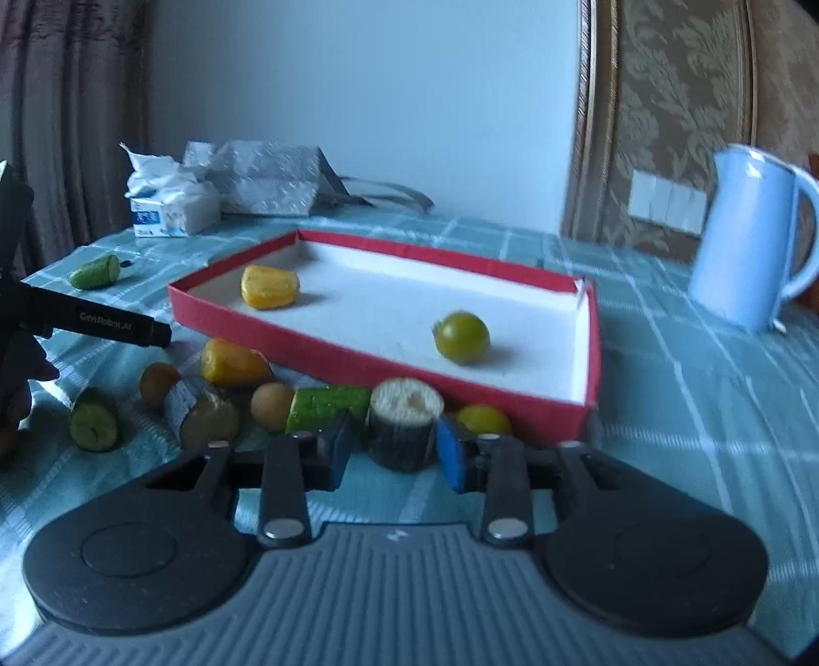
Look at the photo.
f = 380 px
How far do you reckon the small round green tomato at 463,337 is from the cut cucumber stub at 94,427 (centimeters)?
Looks like 23.0 cm.
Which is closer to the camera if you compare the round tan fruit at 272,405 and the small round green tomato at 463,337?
The round tan fruit, by the look of it.
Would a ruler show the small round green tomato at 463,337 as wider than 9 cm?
No
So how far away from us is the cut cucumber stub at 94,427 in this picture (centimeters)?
It's about 15.4 cm away.
